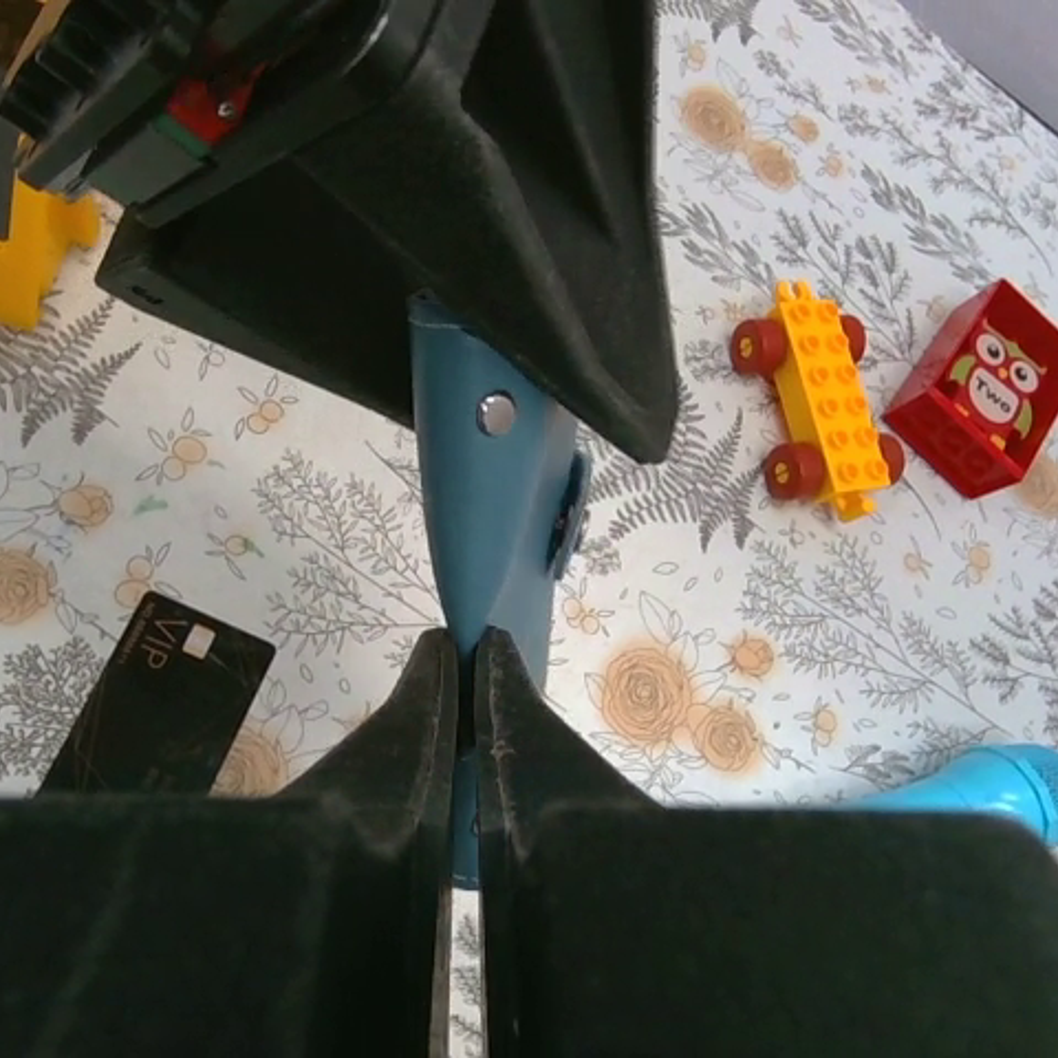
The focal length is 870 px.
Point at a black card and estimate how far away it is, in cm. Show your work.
Location: (175, 693)
Edges: (95, 687), (225, 752)
Size in pixels = sqrt((225 - 95)^2 + (752 - 687)^2) = 145 px
Real size ≈ 5.2 cm
Distance from the camera = focal length * real size / size in pixels = 870 * 5.2 / 145 = 31.2 cm
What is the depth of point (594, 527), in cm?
38.2
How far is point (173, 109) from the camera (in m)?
0.097
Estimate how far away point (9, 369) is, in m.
0.333
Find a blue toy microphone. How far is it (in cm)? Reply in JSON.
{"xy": [1028, 783], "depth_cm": 35.3}
